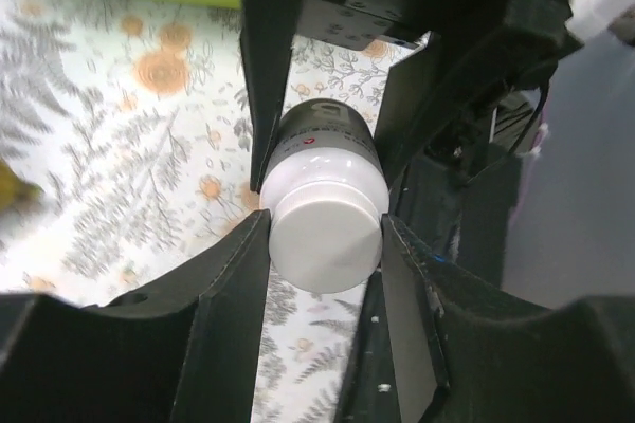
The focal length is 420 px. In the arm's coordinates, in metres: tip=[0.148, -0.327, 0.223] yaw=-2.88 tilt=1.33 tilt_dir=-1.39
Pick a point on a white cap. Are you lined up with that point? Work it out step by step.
White cap: at (325, 227)
Going straight down, the gripper lands at: (326, 223)
Error right in the image ≈ -0.005 m
Error up in the image ≈ -0.006 m
Image right, in the arm's axes = (cos(yaw), sin(yaw)) = (cos(-2.88), sin(-2.88)) = (-0.966, -0.259)
Image up, in the arm's axes = (-sin(yaw), cos(yaw)) = (0.259, -0.966)
Move = error right × image right + error up × image up = -0.005 × (-0.966, -0.259) + (-0.006) × (0.259, -0.966) = (0.003, 0.007) m
New position = tip + move = (0.148, -0.327) + (0.003, 0.007) = (0.151, -0.320) m
Distance to move = √(0.003² + 0.007²) = 0.008 m
Lined up (within 0.02 m)? 0.008 < 0.02, so yes
